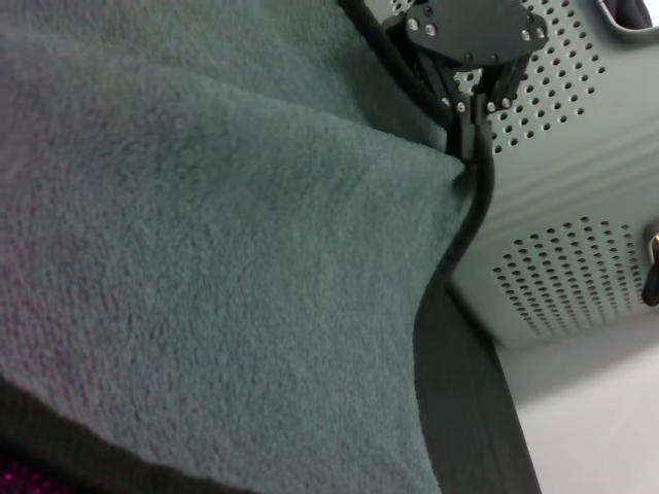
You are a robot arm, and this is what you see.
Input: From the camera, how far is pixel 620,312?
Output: 48.8 cm
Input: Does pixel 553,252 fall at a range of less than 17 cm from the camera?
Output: No
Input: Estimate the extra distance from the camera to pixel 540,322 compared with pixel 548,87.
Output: 10.9 cm
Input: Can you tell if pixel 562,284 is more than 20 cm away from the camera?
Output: Yes
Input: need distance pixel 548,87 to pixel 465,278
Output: 13.1 cm
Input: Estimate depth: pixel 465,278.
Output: 42.3 cm
